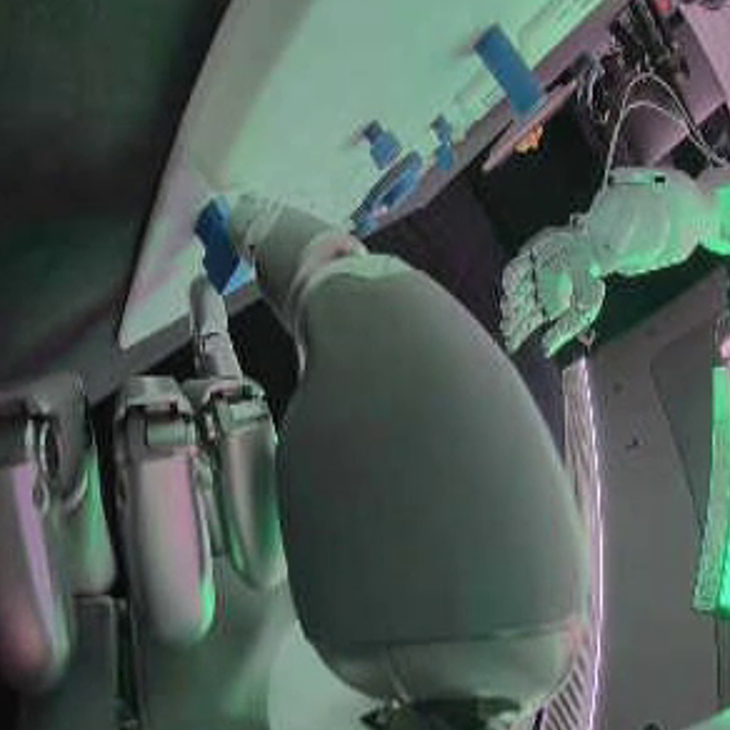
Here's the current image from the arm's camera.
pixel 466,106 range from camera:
9.3 inches
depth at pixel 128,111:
2.3 inches
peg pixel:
218,236
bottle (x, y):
Not in this picture
